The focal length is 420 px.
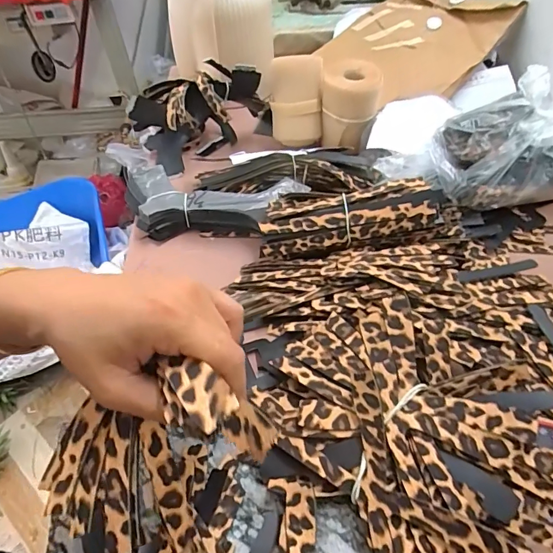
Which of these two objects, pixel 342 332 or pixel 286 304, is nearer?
pixel 342 332

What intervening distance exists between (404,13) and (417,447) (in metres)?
0.75

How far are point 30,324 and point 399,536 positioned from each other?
253 millimetres

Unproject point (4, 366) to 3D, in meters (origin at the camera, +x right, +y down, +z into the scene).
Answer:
(-0.633, 0.210, 0.975)

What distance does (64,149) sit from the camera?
5.555 feet

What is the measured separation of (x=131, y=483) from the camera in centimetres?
21.2

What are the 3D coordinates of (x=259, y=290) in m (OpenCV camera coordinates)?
(-0.018, 0.014, 0.428)

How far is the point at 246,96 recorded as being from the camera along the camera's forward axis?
57.3 centimetres

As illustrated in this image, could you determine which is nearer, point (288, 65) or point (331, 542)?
point (331, 542)

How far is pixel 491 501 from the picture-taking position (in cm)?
27.4

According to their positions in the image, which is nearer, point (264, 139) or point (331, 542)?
point (331, 542)

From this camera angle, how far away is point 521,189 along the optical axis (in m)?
0.47

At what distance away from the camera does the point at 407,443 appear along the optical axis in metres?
0.29

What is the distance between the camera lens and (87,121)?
5.250 feet

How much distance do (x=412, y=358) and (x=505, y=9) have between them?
2.110 feet

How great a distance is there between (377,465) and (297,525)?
0.213 feet

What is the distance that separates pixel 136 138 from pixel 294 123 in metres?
0.92

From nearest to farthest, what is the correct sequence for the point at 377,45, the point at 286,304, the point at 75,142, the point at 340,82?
the point at 286,304, the point at 340,82, the point at 377,45, the point at 75,142

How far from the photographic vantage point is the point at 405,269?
0.39 m

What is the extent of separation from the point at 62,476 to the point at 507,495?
0.889ft

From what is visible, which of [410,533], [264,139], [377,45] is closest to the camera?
[410,533]

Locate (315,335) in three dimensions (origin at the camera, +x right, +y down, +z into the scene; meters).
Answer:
(0.033, 0.050, 0.357)

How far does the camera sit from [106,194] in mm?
1503
